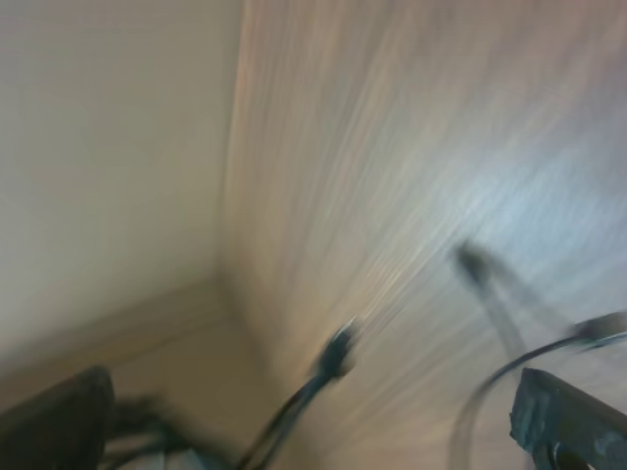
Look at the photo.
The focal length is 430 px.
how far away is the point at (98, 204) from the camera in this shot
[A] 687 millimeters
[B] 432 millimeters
[A] 687 millimeters
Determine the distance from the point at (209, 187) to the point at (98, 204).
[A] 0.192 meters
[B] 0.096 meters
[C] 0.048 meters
[A] 0.192 meters
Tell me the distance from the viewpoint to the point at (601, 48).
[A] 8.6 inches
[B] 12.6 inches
[A] 8.6 inches
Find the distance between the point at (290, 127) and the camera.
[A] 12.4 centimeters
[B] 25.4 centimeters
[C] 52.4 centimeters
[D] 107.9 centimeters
[C] 52.4 centimeters
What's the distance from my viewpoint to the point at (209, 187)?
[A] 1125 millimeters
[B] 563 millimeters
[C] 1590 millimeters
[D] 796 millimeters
[D] 796 millimeters
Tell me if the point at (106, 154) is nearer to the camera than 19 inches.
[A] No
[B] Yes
[A] No
